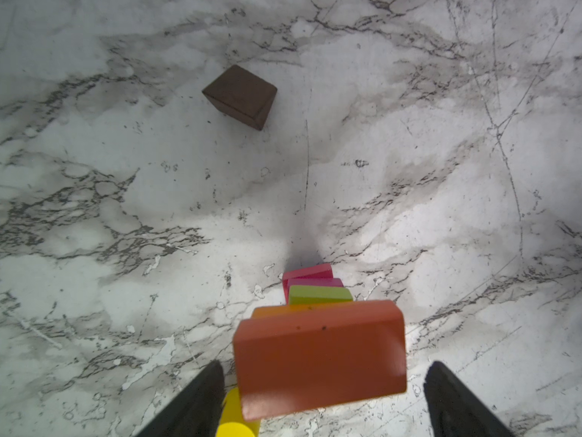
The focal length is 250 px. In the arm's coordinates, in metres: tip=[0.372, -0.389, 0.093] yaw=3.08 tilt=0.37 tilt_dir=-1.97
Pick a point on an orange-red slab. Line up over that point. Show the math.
Orange-red slab: at (320, 356)
Going straight down, the gripper lands at: (322, 378)
Gap right in the picture: about -0.001 m
Gap up in the picture: about 0.011 m
Picture right, in the arm's axes = (cos(yaw), sin(yaw)) = (cos(3.08), sin(3.08)) = (-0.998, 0.062)
Picture up, in the arm's axes = (-sin(yaw), cos(yaw)) = (-0.062, -0.998)
Move = gap right * picture right + gap up * picture up = -0.001 * (-0.998, 0.062) + 0.011 * (-0.062, -0.998) = (0.000, -0.011) m
Target = tip + move = (0.372, -0.389) + (0.000, -0.011) = (0.372, -0.400) m
Distance to move = sqrt(0.000^2 + (-0.011)^2) = 0.011 m
Already lined up (within 0.02 m)? 0.011 < 0.02, so yes
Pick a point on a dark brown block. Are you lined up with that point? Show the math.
Dark brown block: at (240, 95)
Going straight down, the gripper lands at: (322, 378)
Gap right in the picture: about -0.037 m
Gap up in the picture: about 0.114 m
Picture right, in the arm's axes = (cos(yaw), sin(yaw)) = (cos(3.08), sin(3.08)) = (-0.998, 0.062)
Picture up, in the arm's axes = (-sin(yaw), cos(yaw)) = (-0.062, -0.998)
Move = gap right * picture right + gap up * picture up = -0.037 * (-0.998, 0.062) + 0.114 * (-0.062, -0.998) = (0.030, -0.116) m
Target = tip + move = (0.372, -0.389) + (0.030, -0.116) = (0.402, -0.505) m
Distance to move = sqrt(0.030^2 + (-0.116)^2) = 0.120 m
Lined up (within 0.02 m)? 0.120 >= 0.02, so no
